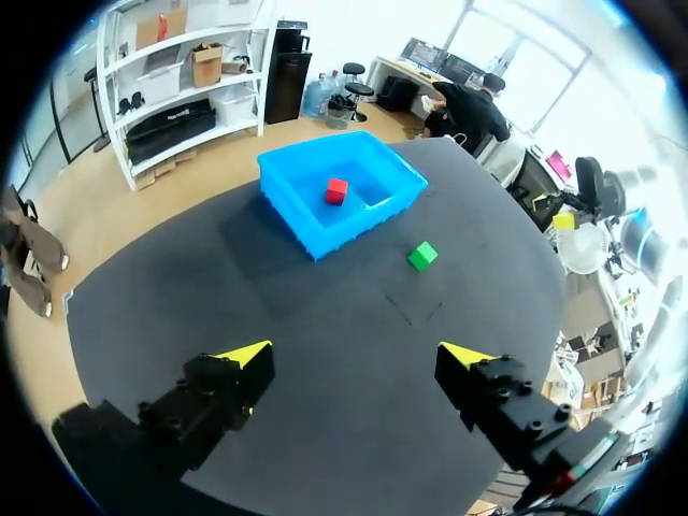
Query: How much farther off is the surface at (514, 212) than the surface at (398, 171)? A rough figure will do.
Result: 21 cm.
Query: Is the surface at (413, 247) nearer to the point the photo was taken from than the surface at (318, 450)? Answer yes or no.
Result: No.
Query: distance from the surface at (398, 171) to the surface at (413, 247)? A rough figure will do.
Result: 14 cm.
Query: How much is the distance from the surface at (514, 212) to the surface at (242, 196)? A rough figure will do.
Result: 75 cm.
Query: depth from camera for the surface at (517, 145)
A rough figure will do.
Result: 187 cm.
